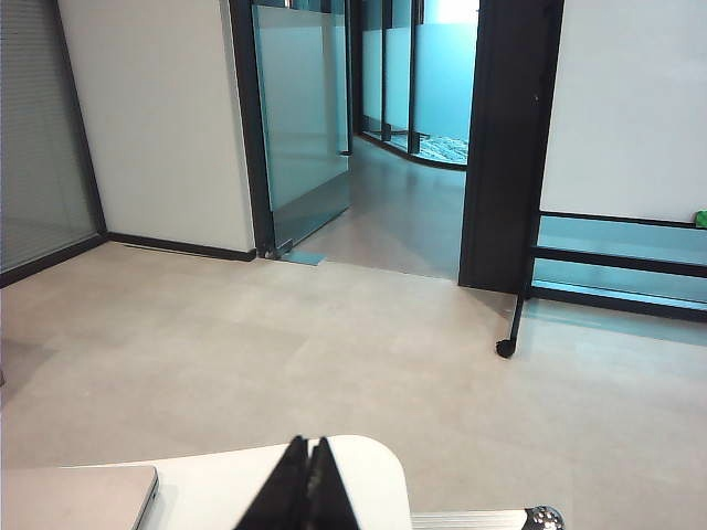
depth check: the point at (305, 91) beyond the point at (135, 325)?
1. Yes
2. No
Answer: 1.
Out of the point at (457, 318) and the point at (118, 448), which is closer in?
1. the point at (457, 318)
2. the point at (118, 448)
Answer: 2.
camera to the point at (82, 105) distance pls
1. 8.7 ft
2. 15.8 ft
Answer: 1.
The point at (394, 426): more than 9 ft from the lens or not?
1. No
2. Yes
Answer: 1.
